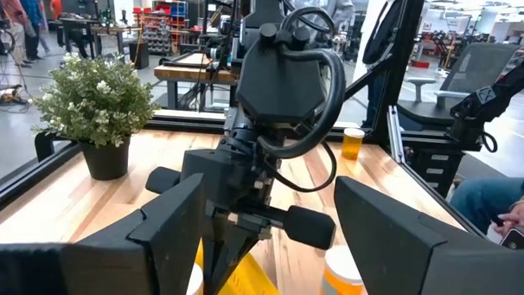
Would moving the gripper to the right take it away from the white cap at (x=340, y=261)? (Y/N)

N

Is the yellow basket at (x=248, y=282) past the 90 mm mark from the gripper's fingertips when measured in a straight line? (Y/N)

Y

